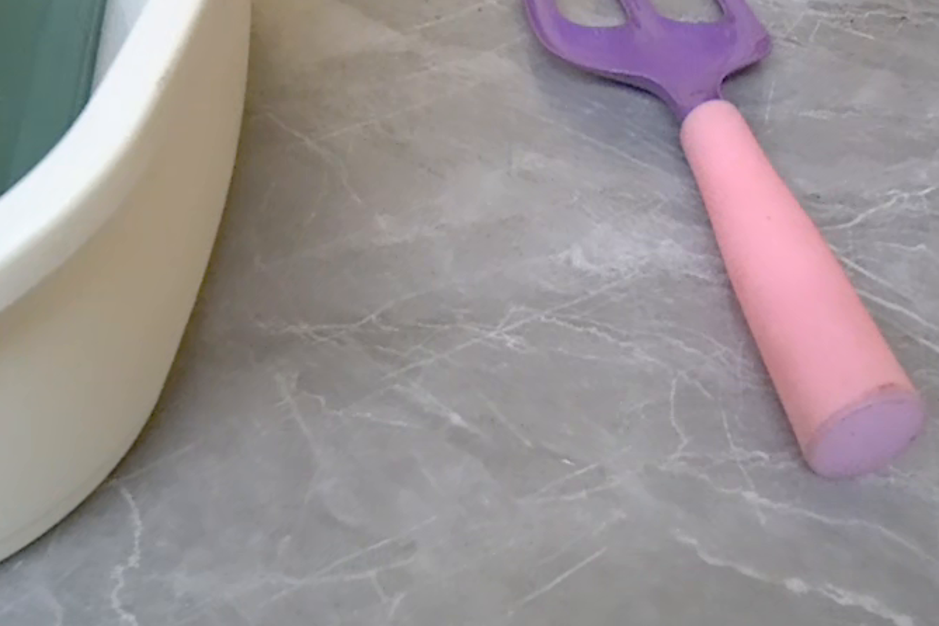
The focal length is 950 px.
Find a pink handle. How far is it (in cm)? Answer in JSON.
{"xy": [845, 395], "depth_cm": 19.1}
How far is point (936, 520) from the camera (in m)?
0.202
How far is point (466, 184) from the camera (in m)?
0.254
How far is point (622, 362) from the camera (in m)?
0.221
